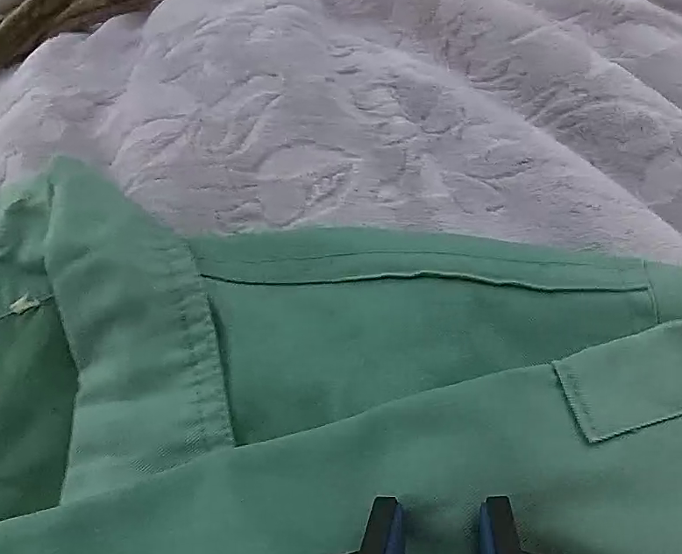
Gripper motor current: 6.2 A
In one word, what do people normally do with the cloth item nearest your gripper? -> Wear
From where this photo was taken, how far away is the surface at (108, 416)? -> 142 millimeters
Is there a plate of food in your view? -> No, there isn't.
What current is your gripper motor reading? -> 6.2 A
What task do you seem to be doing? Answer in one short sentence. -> I seem to be handling or folding a garment.
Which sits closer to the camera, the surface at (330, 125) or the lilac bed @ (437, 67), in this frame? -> the surface at (330, 125)
